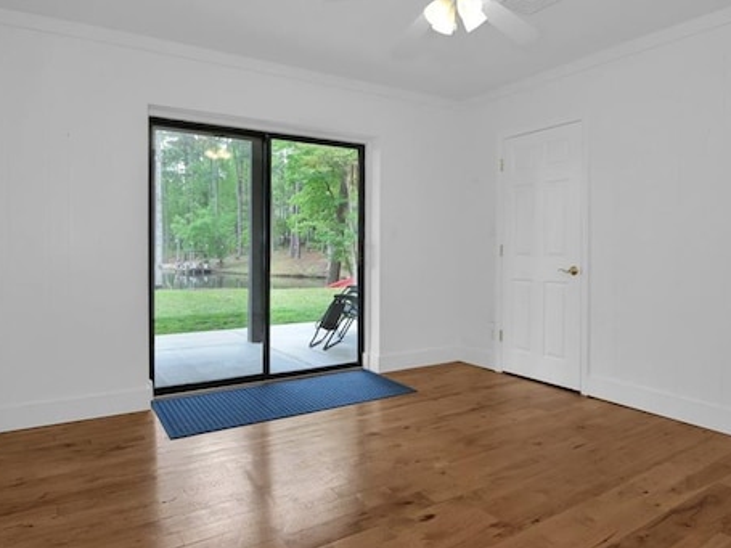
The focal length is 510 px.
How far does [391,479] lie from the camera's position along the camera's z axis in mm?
2546

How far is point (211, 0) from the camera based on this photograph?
292cm

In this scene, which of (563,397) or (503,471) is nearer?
(503,471)

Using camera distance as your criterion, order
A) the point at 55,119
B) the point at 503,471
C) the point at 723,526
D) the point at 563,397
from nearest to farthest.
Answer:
the point at 723,526, the point at 503,471, the point at 55,119, the point at 563,397

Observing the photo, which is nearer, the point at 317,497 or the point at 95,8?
the point at 317,497

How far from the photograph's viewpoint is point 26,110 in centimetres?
311

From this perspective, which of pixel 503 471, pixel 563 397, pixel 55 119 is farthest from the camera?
pixel 563 397

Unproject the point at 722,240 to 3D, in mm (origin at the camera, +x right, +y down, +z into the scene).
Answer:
(2183, -210, 3146)

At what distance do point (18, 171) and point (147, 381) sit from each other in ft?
5.19

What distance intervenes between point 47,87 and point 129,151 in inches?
23.2

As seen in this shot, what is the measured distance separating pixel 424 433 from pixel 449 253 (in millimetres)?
2210

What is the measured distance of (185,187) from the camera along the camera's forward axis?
3869 mm

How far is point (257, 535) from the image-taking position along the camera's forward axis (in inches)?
81.3

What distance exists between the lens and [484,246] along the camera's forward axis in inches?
189

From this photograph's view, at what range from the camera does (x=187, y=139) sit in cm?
387

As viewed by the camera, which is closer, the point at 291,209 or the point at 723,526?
the point at 723,526

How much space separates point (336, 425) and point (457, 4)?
97.7 inches

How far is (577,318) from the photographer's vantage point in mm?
4002

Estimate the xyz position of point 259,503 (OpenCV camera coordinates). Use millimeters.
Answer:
(-470, 1014, 2313)

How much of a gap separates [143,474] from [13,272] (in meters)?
1.54

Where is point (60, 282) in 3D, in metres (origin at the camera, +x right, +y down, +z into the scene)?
(-1.94, 0.05, 3.26)

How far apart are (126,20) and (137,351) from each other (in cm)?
217

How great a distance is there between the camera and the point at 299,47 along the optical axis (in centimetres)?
362
